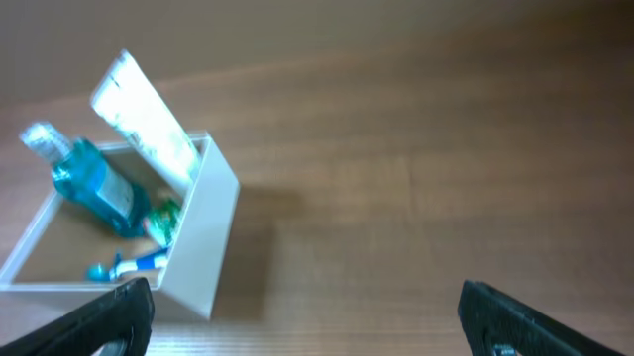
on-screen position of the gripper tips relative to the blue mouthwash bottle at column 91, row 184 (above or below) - Below.
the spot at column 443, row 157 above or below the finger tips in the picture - Above.
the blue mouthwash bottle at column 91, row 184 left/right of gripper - Left.
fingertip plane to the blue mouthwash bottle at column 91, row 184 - 251 millimetres.
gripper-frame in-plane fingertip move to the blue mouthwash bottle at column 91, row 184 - Left: 253 millimetres, then down: 86 millimetres.
